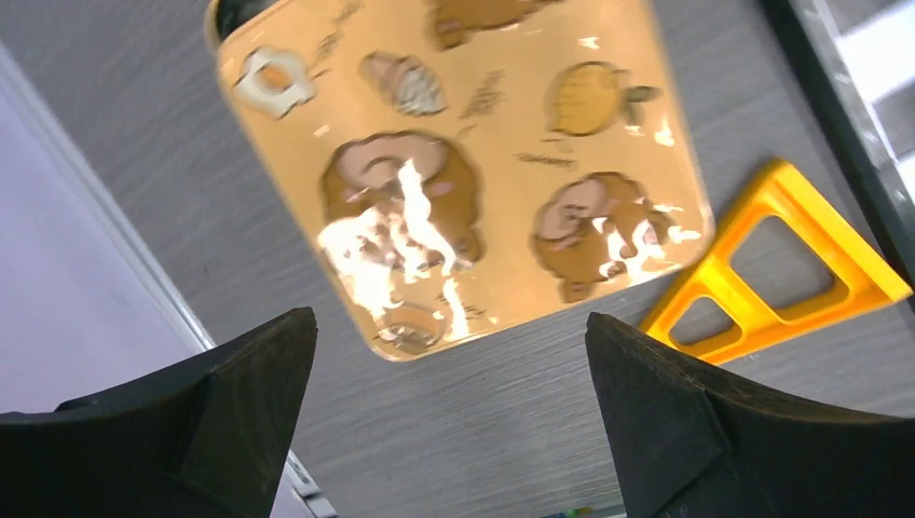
1. Compute the lateral displacement of the yellow block from the center of the fingertips. Reply in plain English.
The sideways correction needed to align the end effector with the yellow block is 17.0 cm right.
2. What is the depth gap between the gripper fingertips and the yellow block, along the approach direction only? Reply in plain English.
Measured along the approach axis, the fingertips are short of the yellow block by 9.5 cm.
